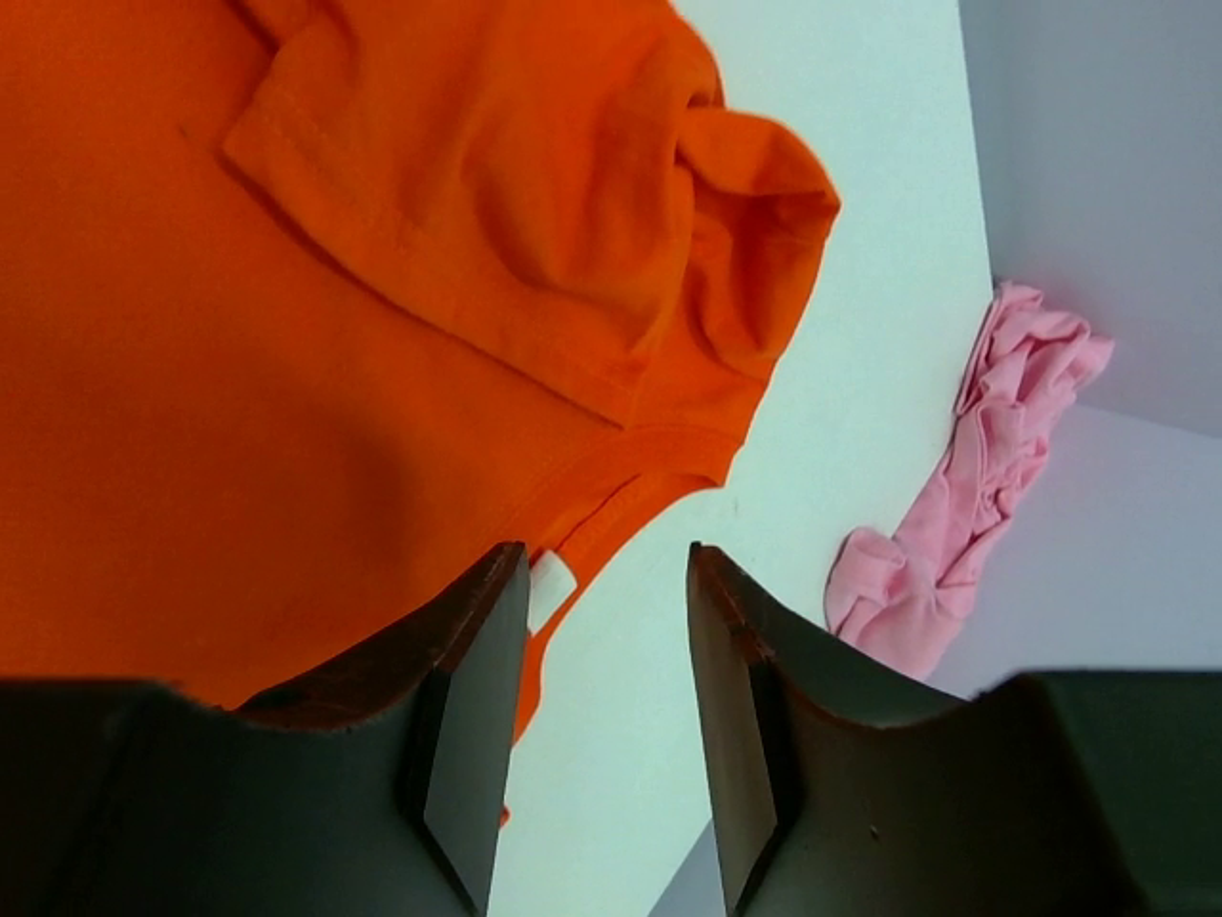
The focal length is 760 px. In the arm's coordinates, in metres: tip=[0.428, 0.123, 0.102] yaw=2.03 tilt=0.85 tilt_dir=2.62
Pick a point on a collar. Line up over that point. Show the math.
Collar: pixel (632, 497)
Spot straight below the gripper: (380, 431)
Gap right in the image ≈ 0.099 m
Gap up in the image ≈ -0.057 m
Image right, in the arm's axes = (cos(yaw), sin(yaw)) = (cos(2.03), sin(2.03)) = (-0.443, 0.896)
Image up, in the arm's axes = (-sin(yaw), cos(yaw)) = (-0.896, -0.443)
Move = gap right · image right + gap up · image up = 0.099 · (-0.443, 0.896) + (-0.057) · (-0.896, -0.443) = (0.007, 0.114) m
Target = tip + move = (0.428, 0.123) + (0.007, 0.114) = (0.435, 0.237) m
Length of the move = √(0.007² + 0.114²) = 0.114 m
Lined up already (within 0.02 m)? 0.114 ≥ 0.02, so no
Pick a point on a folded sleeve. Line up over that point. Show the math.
Folded sleeve: pixel (745, 249)
Spot straight below the gripper: (380, 431)
Gap right in the image ≈ 0.137 m
Gap up in the image ≈ 0.036 m
Image right, in the arm's axes = (cos(yaw), sin(yaw)) = (cos(2.03), sin(2.03)) = (-0.443, 0.896)
Image up, in the arm's axes = (-sin(yaw), cos(yaw)) = (-0.896, -0.443)
Move = gap right · image right + gap up · image up = 0.137 · (-0.443, 0.896) + 0.036 · (-0.896, -0.443) = (-0.093, 0.107) m
Target = tip + move = (0.428, 0.123) + (-0.093, 0.107) = (0.335, 0.230) m
Length of the move = √((-0.093)² + 0.107²) = 0.142 m
Lined up already (within 0.02 m)? 0.142 ≥ 0.02, so no
